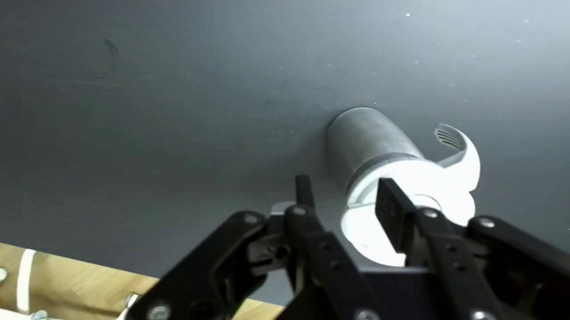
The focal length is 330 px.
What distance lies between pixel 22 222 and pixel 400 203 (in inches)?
24.95

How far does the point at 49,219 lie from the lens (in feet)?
1.75

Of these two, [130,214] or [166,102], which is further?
[130,214]

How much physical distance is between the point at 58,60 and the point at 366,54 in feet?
1.38

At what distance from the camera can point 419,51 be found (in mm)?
419

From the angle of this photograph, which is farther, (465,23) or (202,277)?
(465,23)

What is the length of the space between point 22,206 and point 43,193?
0.05 meters

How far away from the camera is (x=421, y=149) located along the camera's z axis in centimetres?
46.0

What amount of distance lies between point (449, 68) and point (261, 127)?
0.26 metres

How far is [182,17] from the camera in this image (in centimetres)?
42.4

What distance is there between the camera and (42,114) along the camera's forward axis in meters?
0.48

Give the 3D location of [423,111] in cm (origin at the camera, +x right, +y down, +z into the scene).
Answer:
(18.5, -6.8, 44.3)

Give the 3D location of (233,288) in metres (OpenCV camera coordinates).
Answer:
(-0.018, 0.042, 0.108)

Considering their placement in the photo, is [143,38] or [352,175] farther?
[143,38]

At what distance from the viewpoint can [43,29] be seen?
440 millimetres

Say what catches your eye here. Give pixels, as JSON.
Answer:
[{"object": "button", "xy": [429, 201]}]

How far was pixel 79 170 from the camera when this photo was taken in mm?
503

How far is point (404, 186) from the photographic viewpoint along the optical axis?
0.23m
